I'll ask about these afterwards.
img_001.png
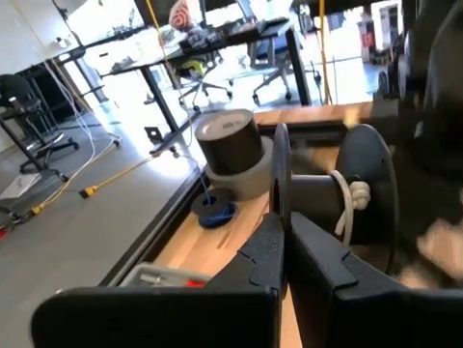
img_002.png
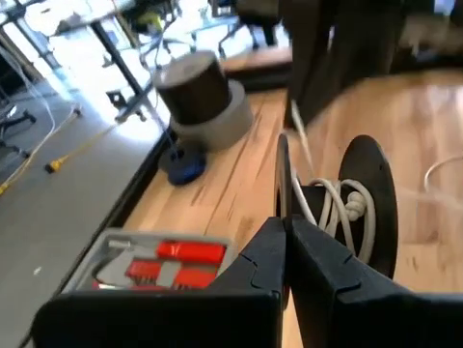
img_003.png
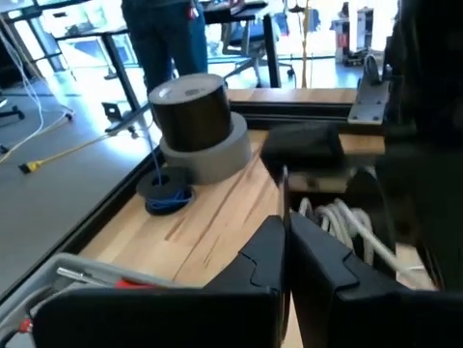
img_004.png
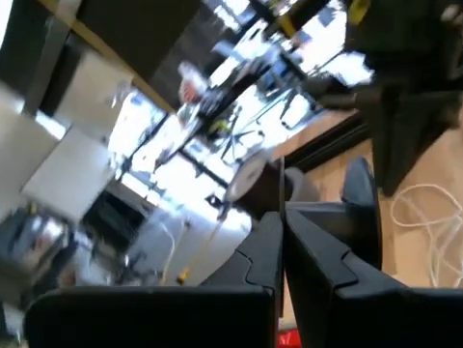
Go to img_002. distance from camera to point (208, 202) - 0.43 metres
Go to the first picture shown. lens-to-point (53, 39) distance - 4.01 metres
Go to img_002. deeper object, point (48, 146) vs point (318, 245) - Point (48, 146)
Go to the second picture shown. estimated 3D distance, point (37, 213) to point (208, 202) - 2.31 metres
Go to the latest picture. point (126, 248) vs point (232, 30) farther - Point (126, 248)
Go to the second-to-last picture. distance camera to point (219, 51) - 3.27 metres
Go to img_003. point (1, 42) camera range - 3.80 metres
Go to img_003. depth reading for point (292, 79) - 2.65 metres
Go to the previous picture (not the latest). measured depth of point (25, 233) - 1.89 metres
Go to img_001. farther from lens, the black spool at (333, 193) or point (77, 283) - Point (77, 283)
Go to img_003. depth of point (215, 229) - 0.38 metres
